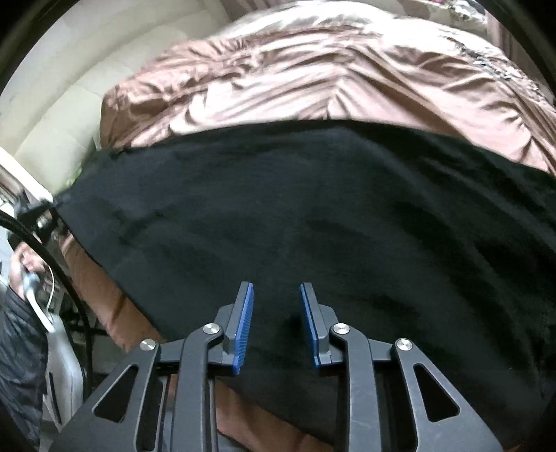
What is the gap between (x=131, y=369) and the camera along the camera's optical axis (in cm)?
5.6

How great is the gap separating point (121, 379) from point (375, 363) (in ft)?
0.301

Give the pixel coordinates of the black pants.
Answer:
[313,216]

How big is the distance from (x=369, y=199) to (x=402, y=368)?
137 millimetres

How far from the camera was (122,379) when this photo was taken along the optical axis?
50 mm

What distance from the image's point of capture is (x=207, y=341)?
72mm

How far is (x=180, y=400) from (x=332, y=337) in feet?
0.193

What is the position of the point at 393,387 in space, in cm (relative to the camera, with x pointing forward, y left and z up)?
(5.7, -4.3, -5.1)

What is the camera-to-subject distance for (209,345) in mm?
73

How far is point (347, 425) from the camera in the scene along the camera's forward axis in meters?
0.040

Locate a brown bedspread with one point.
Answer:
(295, 80)

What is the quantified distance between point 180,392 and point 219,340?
29 mm

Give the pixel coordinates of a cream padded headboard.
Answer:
(70, 115)

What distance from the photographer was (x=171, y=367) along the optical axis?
0.217ft

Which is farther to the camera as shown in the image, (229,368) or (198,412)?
(229,368)

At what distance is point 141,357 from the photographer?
0.061 metres

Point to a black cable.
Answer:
(49,260)

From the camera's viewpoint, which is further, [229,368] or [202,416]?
[229,368]

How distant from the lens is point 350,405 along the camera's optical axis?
0.046 m

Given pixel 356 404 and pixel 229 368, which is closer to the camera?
pixel 356 404

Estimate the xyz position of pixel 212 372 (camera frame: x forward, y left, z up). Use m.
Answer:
(0.068, 0.022, -0.046)
